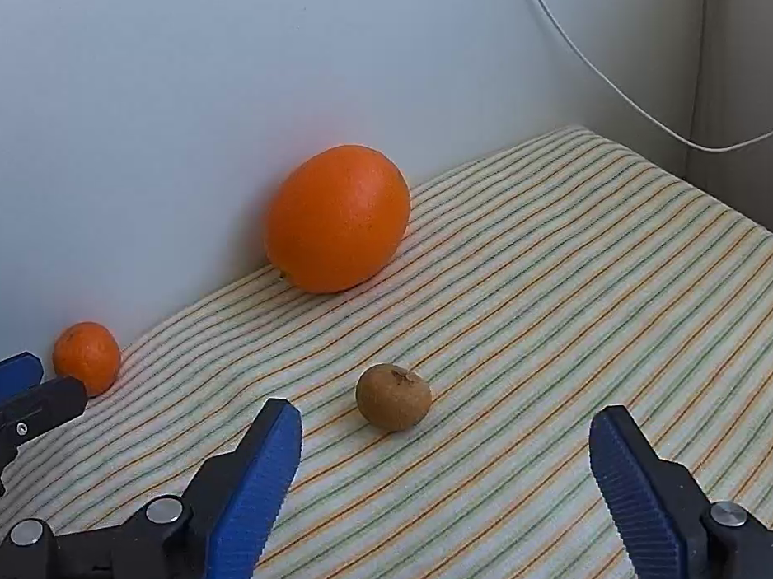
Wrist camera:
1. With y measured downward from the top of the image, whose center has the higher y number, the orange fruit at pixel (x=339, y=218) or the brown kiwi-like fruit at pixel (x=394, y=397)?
The brown kiwi-like fruit.
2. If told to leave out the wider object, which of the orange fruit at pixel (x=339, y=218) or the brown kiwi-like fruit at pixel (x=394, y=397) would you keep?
The brown kiwi-like fruit.
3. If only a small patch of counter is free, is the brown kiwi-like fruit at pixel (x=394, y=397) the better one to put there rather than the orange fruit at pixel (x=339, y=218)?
Yes.
